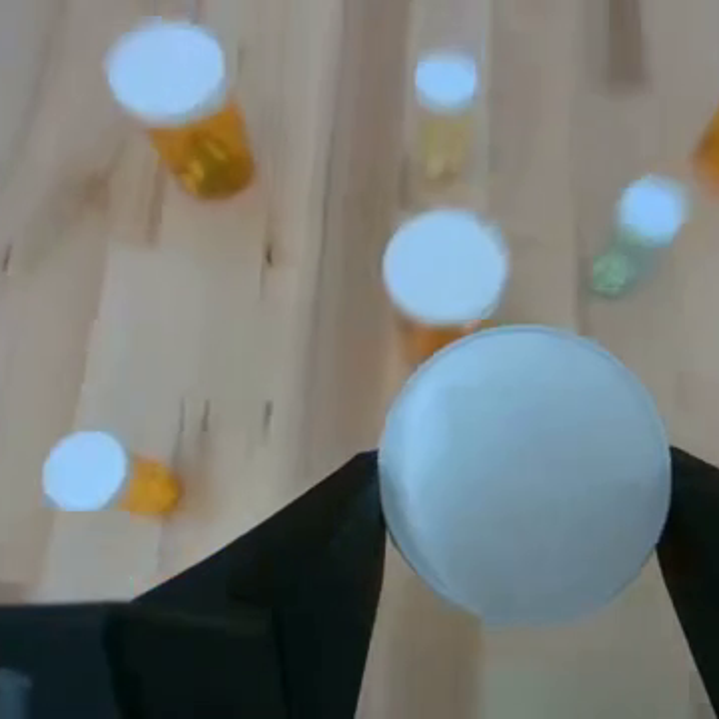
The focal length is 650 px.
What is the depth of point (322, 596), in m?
0.072
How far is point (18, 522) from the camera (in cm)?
26.5
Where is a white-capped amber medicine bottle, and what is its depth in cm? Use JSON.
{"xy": [96, 478], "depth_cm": 21.3}
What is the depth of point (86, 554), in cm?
26.4
